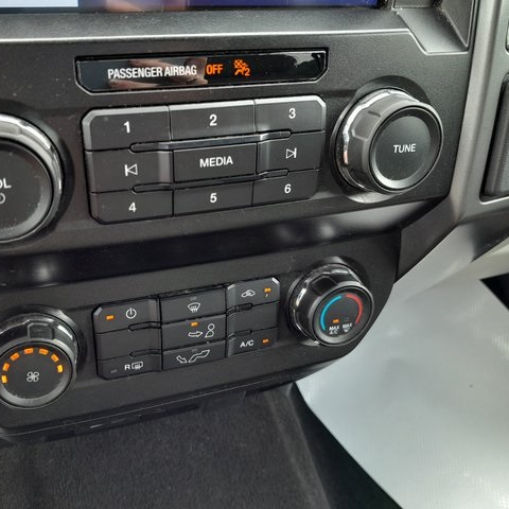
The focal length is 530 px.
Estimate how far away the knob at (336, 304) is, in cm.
30.9
